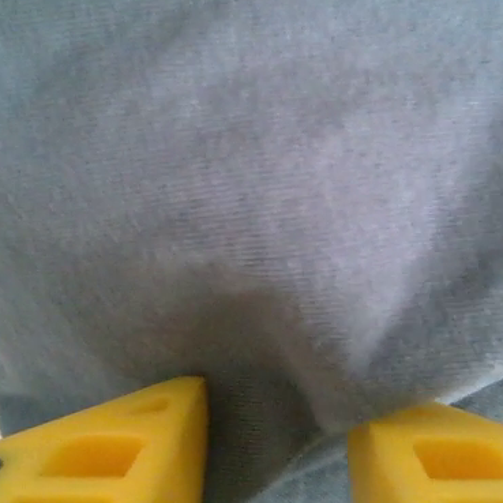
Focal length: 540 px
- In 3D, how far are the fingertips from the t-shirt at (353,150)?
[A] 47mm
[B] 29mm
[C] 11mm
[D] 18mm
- [A] 47mm
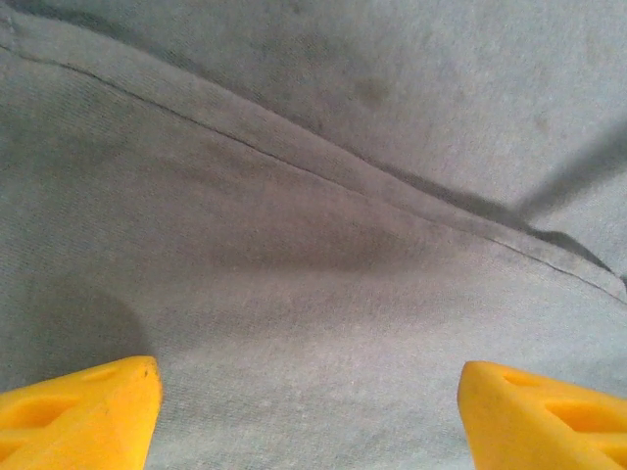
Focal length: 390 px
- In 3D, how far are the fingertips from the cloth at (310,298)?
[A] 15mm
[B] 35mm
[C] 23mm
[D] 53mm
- [B] 35mm
